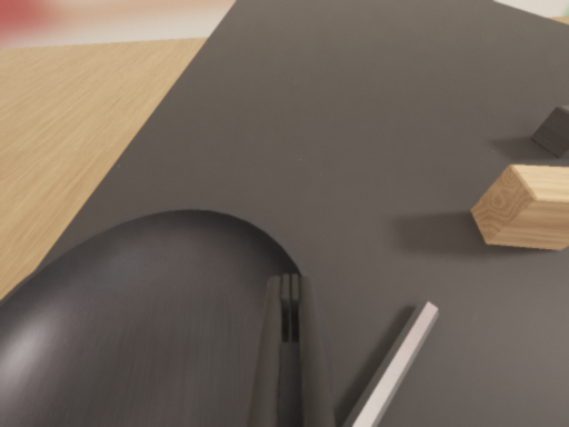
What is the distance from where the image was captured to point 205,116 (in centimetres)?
26.8

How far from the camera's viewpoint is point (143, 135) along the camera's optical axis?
248 millimetres

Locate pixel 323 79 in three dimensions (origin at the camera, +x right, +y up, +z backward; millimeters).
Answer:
(54, 182, -318)

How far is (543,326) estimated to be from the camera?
0.115 meters

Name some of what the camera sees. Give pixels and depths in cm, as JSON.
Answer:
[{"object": "block", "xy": [526, 208], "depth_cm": 11.9}]

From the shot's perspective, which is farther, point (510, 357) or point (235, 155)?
point (235, 155)

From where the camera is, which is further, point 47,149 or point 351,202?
point 47,149

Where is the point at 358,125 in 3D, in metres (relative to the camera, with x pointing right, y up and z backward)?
(0.076, 0.091, -0.240)

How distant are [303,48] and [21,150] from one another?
2422 mm

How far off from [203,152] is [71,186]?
1.769 meters

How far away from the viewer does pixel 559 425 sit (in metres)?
0.092

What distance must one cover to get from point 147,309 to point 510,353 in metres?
0.179

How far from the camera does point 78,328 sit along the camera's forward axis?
114mm

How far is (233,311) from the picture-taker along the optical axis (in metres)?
0.122

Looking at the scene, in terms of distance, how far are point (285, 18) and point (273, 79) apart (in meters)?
0.364

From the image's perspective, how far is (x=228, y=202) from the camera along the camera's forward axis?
0.179 meters

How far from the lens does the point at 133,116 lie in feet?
6.648

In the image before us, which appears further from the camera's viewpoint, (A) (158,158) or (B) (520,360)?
(A) (158,158)
